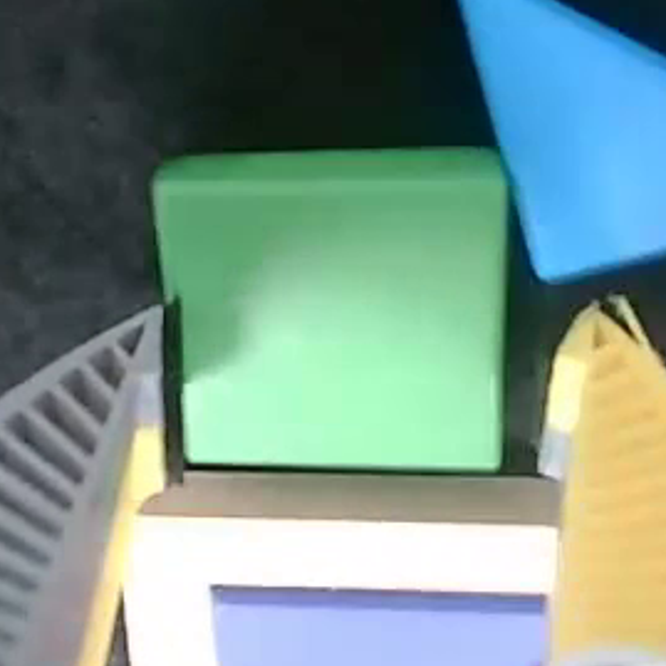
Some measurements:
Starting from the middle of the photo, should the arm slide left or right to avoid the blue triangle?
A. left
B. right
A. left
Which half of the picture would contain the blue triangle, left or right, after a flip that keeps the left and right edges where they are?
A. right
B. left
A. right
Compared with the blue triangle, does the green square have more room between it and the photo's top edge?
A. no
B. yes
B. yes
